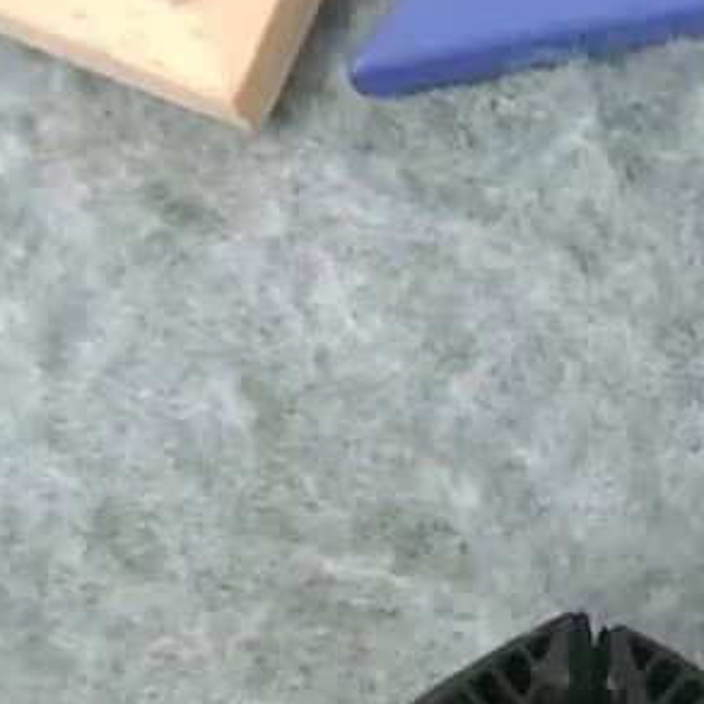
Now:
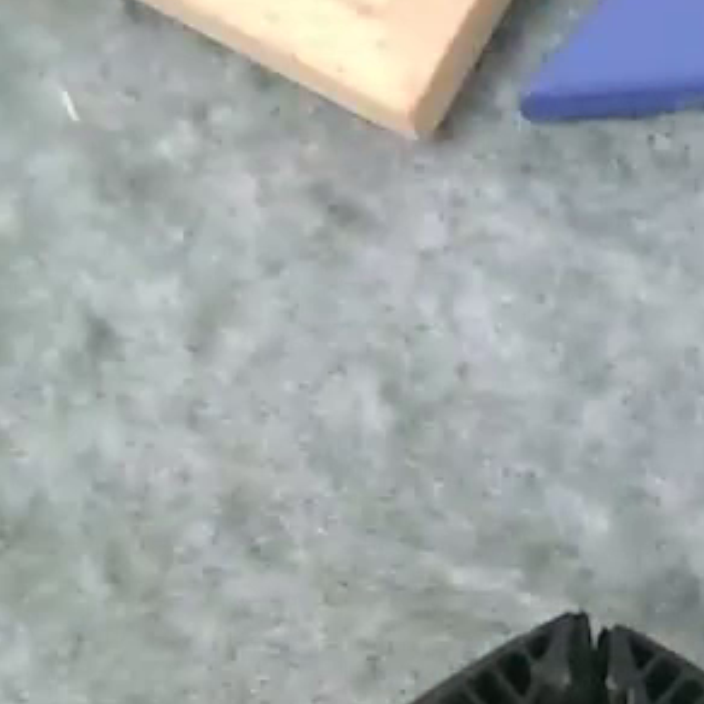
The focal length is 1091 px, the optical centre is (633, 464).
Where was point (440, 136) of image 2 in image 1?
[276, 122]
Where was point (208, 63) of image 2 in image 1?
[33, 73]
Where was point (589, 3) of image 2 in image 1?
out of view
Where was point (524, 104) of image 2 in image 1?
[355, 79]
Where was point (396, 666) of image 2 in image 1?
[284, 664]
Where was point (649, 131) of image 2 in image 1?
[492, 95]
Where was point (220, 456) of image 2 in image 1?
[85, 472]
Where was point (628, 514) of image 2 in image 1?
[503, 486]
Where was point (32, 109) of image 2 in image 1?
out of view
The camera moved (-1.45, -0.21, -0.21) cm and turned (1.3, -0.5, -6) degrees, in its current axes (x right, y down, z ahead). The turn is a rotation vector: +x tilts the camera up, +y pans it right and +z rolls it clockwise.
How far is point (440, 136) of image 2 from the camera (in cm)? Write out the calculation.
Match in image 1: (276, 122)
Lens distortion: small
Without the rotation = (276, 122) rotated by (-1.3, 0.5, 6) degrees = (325, 115)
Parallax in x = 325 − 440 = -115 px
Pixels from centre = 325 − 633 = -308 px
Depth = (focal length × move right − pixels from centre × move ahead) / parallax = (1091 × (-1.45) − (-308) × (-0.21)) / (-115) = (-1581.95 − 64.68) / (-115) = -1646.63 / (-115) = 14.3 cm
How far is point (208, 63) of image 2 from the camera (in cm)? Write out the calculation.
Match in image 1: (33, 73)
Lens distortion: small
Without the rotation = (33, 73) rotated by (-1.3, 0.5, 6) degrees = (93, 43)
Parallax in x = 93 − 208 = -115 px
Pixels from centre = 93 − 633 = -540 px
Depth = (focal length × move right − pixels from centre × move ahead) / parallax = (1091 × (-1.45) − (-540) × (-0.21)) / (-115) = (-1581.95 − 113.4) / (-115) = -1695.35 / (-115) = 14.7 cm
